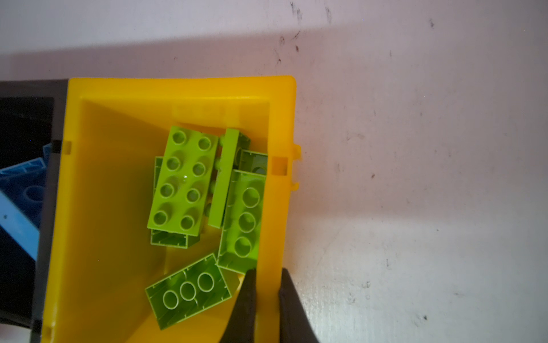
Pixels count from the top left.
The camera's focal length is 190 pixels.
The green bricks @ x=184, y=181 is farther from the camera than the yellow bin @ x=178, y=86 by 2.4 centimetres.
A straight line from the green bricks @ x=184, y=181 to the yellow bin @ x=178, y=86 would be 5.3 centimetres long.
From the camera's viewpoint, the closer of the surface at x=199, y=20 and the surface at x=481, y=78 is the surface at x=481, y=78.
Of the surface at x=288, y=24 and the surface at x=383, y=265, the lower depth value goes to the surface at x=383, y=265.
In camera coordinates, the surface at x=112, y=44 has a depth of 19.5 centimetres.
The 3D distance between the surface at x=199, y=20 and the surface at x=263, y=72 comes to 8.1 centimetres.
The camera is separated from the surface at x=263, y=72 by 16.2 centimetres.
distance from the surface at x=383, y=265 to the surface at x=141, y=270 is roughly 18.1 centimetres
